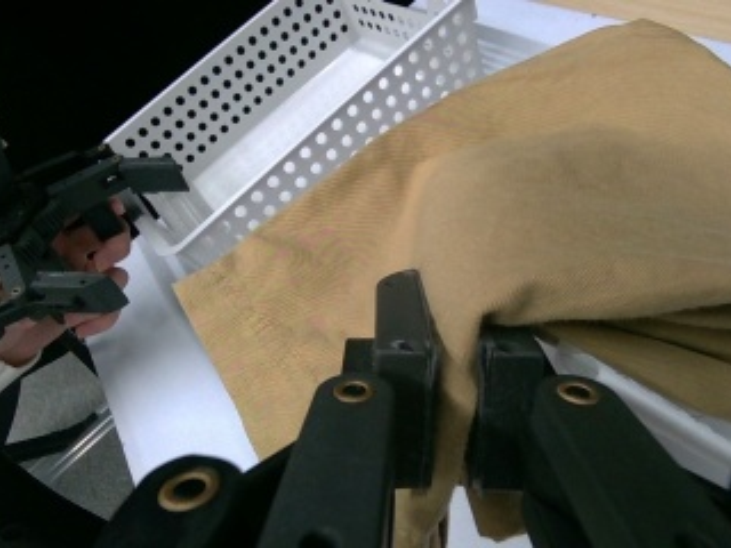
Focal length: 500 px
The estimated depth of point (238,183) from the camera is 48 cm.
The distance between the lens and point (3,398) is 37 cm.
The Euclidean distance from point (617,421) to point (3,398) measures 43 cm.
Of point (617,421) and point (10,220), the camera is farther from point (10,220).
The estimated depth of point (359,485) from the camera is 5 cm.
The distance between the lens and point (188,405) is 36 cm.
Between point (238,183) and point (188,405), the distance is 22 cm.
